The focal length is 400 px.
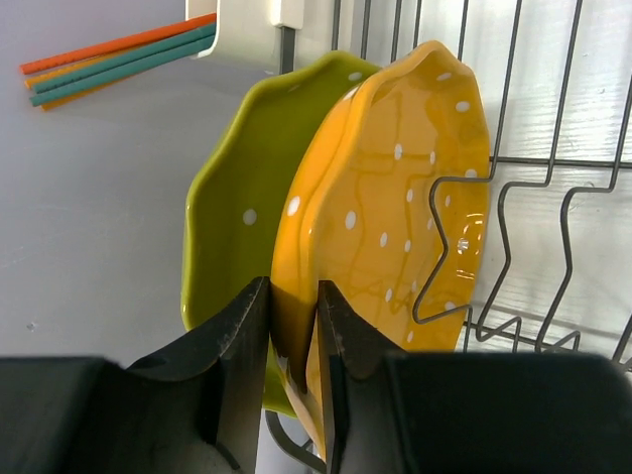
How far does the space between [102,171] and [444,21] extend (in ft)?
0.79

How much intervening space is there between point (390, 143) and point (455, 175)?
68 mm

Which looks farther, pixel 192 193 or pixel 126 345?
pixel 126 345

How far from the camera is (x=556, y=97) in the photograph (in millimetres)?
239

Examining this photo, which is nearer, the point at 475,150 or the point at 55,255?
the point at 55,255

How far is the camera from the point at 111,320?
0.787ft

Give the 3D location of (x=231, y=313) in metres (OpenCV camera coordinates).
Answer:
(-0.023, 0.021, 0.106)

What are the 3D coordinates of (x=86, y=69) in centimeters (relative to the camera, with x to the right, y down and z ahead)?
(-11.5, -8.4, 19.4)

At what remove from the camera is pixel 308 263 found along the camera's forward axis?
4.65 inches

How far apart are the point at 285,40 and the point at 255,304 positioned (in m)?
0.16

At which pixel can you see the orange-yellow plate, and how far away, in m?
(384, 226), 0.200 m

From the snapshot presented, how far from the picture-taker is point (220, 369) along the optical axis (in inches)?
2.81

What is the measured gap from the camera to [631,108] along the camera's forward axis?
0.722 feet

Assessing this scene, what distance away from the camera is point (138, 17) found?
0.23 m

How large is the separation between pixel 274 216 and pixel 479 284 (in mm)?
166

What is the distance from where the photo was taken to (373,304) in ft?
0.67

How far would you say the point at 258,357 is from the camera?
12.0cm

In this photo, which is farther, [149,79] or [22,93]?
[149,79]
